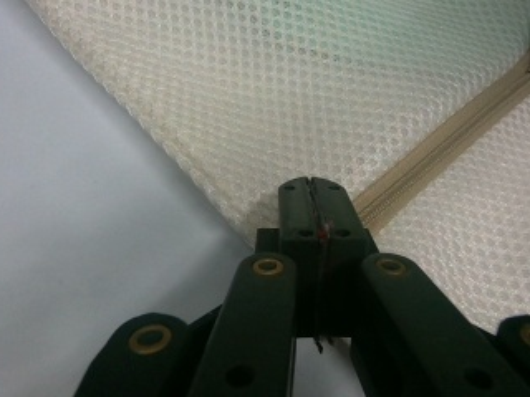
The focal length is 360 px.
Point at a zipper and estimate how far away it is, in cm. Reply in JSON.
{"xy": [388, 194], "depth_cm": 10.5}
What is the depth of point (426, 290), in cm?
6.4
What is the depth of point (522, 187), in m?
0.116
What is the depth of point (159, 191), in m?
0.116
